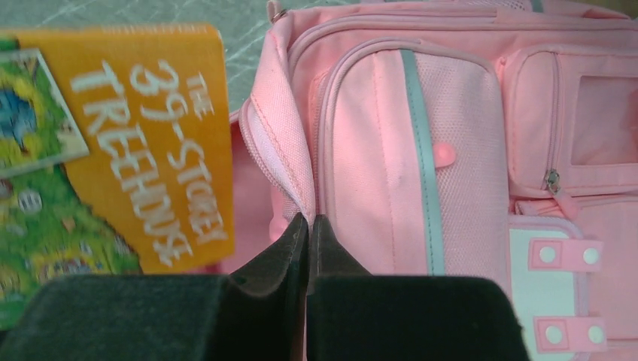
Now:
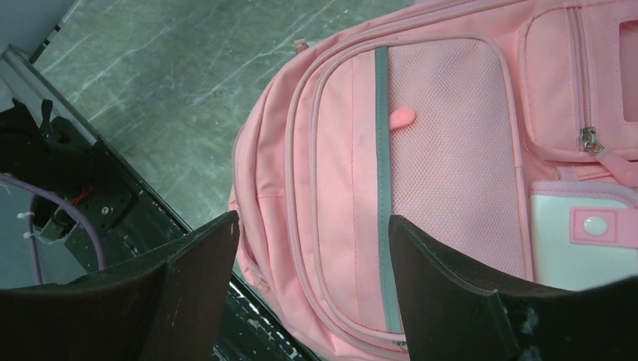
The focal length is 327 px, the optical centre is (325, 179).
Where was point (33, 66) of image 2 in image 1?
out of view
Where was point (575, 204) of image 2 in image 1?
[534, 236]
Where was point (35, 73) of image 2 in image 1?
out of view
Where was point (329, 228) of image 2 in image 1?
hidden
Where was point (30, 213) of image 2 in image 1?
out of view
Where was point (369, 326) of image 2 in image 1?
out of view
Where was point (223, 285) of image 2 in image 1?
on the gripper
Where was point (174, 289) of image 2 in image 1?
on the gripper
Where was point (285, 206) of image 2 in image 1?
hidden
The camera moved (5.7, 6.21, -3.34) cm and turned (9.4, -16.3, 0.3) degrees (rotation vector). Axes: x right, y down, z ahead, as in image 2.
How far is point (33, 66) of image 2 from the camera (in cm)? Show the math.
In image 1: out of view, so can't triangulate
Depth ~ 52.3 cm
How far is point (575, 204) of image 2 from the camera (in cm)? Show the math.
In image 1: (534, 236)
Lens distortion: small
With the camera's turn undone = (534, 236) rotated by (-9.4, 16.3, -0.3) degrees = (718, 318)
Parallax in x = 718 - 575 = 143 px
Pixels from centre = 718 - 325 = 393 px
Depth = (focal length * move right - pixels from centre * move ahead) / parallax = (327 * 5.7 - 393 * (-3.34)) / 143 = (1863.9 - (-1312.62)) / 143 = 3176.52 / 143 = 22.2 cm
